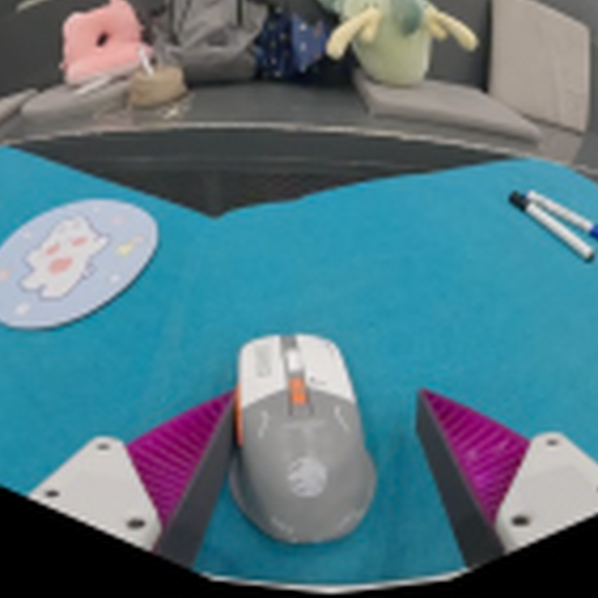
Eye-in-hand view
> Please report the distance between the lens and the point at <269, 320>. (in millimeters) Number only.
266
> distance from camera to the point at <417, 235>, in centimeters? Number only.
35.9
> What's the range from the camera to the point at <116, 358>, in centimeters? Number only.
23.2
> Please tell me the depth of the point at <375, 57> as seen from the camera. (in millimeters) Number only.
760
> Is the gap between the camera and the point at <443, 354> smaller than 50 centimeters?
yes
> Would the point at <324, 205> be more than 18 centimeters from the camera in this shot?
yes
